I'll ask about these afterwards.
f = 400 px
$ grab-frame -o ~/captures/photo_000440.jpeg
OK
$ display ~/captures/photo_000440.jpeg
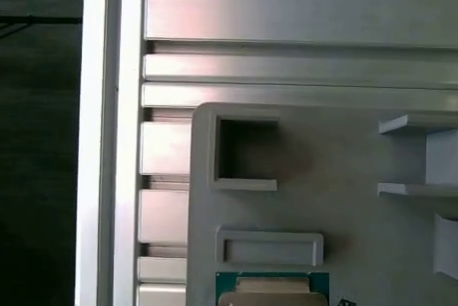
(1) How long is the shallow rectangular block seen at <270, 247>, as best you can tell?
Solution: 5.7 centimeters.
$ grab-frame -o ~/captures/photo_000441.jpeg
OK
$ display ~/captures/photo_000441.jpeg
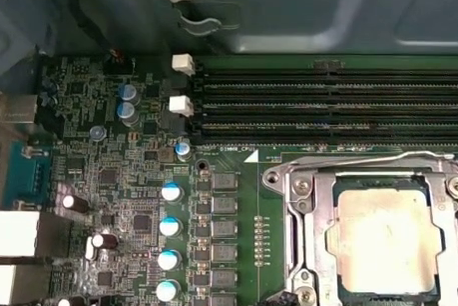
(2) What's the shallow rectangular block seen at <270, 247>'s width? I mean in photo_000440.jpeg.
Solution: 1.8 centimeters.
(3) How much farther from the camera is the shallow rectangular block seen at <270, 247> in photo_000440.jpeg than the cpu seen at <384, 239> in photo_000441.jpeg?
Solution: 4.6 centimeters.
